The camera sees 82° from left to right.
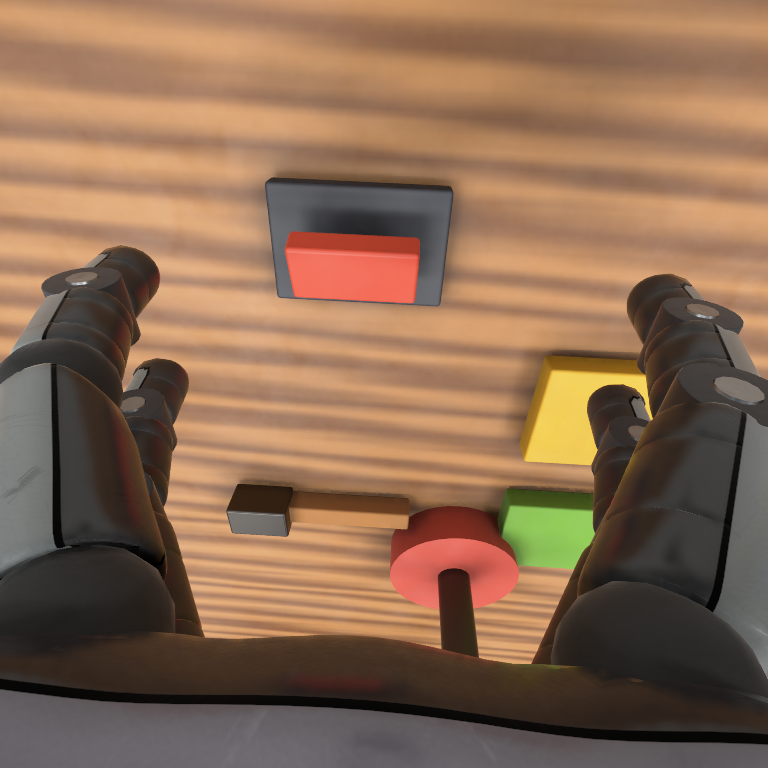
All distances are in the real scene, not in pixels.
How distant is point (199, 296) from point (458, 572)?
0.277 metres

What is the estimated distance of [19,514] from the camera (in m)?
0.047

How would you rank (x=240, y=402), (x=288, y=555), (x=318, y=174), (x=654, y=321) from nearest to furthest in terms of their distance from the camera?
1. (x=654, y=321)
2. (x=318, y=174)
3. (x=240, y=402)
4. (x=288, y=555)

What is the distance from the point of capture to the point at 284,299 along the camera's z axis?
256 mm

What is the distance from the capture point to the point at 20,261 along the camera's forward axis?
0.250m

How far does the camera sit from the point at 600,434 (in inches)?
5.10

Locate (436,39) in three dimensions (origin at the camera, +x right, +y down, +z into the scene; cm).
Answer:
(2.2, -14.3, 18.4)

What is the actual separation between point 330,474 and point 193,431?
0.105m

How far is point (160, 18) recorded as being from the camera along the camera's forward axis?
18.4 cm

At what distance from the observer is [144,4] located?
0.182 meters

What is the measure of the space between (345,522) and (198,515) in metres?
0.133

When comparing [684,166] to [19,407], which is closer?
[19,407]

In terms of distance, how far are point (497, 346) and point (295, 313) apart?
123 millimetres

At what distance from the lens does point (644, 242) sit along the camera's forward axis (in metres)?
0.227

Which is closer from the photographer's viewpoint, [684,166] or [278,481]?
[684,166]

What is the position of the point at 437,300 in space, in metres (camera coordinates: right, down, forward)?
(0.029, -0.045, 0.239)

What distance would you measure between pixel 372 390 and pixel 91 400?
22.7cm

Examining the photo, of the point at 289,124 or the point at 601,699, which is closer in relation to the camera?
the point at 601,699

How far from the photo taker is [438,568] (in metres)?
0.353

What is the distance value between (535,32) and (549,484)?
0.276 m

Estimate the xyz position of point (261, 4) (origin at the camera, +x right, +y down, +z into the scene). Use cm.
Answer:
(-5.0, -15.5, 18.0)

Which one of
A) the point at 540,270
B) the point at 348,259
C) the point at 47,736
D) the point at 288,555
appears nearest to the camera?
the point at 47,736

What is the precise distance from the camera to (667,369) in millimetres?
86
